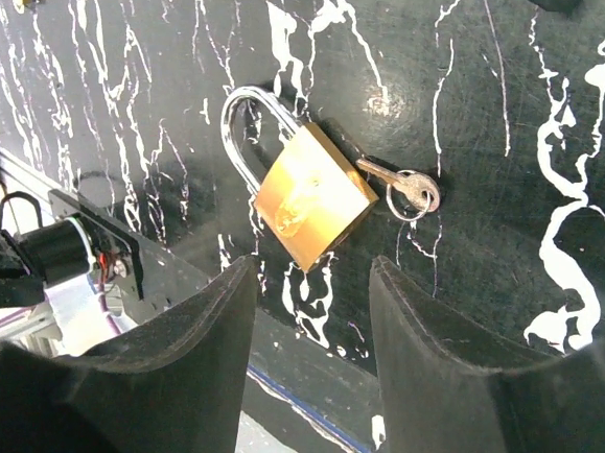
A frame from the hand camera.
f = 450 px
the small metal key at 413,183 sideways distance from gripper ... 2 in right
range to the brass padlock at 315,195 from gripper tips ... 3 in
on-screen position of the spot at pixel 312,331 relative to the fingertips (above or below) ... below
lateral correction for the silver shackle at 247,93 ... left
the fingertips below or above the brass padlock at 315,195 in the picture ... below
